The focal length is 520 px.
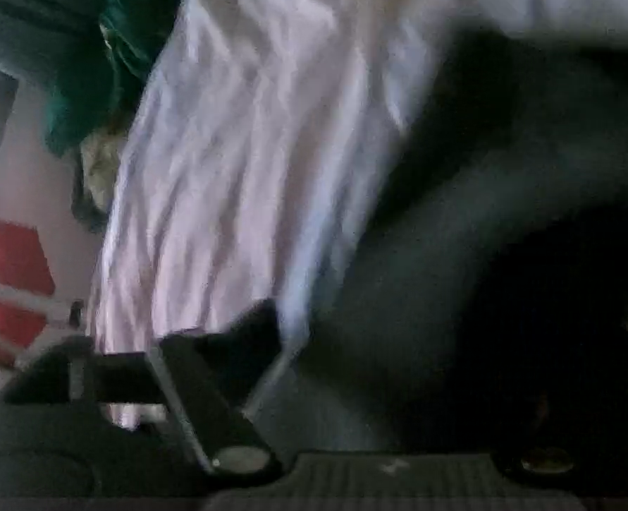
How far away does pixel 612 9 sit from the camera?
0.173 meters

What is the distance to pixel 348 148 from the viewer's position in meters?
0.291

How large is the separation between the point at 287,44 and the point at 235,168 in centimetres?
10.6

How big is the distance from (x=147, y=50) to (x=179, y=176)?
0.847 metres

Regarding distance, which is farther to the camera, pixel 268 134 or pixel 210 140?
pixel 210 140

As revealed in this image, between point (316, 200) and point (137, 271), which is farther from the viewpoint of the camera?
point (137, 271)

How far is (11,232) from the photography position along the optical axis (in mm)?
1281

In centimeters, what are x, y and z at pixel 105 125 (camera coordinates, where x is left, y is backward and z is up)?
(59.8, -136.8, 34.2)

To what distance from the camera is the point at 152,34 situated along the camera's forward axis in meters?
1.156

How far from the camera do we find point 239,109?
431mm

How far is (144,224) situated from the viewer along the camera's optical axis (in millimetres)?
541

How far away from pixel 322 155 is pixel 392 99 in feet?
0.197

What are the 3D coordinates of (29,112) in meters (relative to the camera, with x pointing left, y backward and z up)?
(0.952, -1.496, 0.424)

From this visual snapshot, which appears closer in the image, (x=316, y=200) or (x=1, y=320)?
(x=316, y=200)

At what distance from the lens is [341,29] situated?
327mm

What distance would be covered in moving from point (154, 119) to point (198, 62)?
0.093m

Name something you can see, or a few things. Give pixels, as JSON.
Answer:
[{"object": "garment", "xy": [564, 198]}]

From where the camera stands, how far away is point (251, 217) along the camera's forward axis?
14.71 inches
